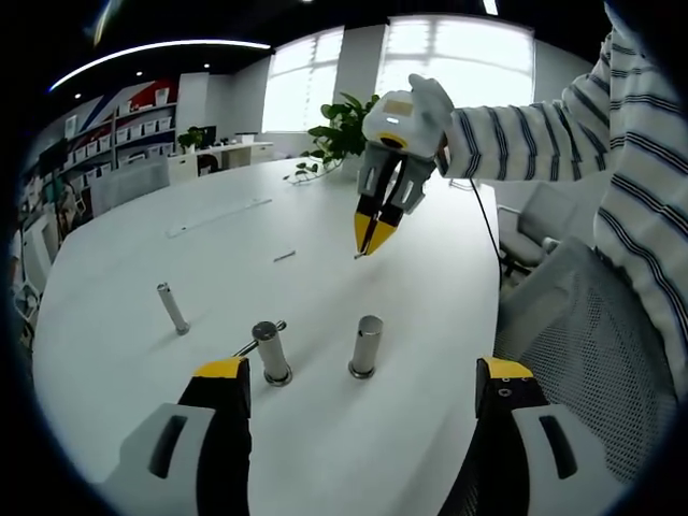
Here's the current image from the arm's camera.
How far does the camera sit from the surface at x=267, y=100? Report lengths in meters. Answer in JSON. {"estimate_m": 3.118}
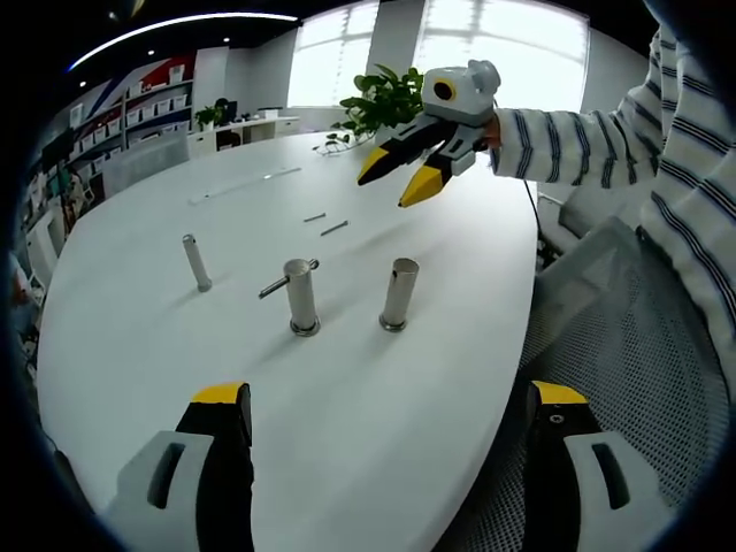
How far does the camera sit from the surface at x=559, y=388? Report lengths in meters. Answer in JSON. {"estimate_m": 0.083}
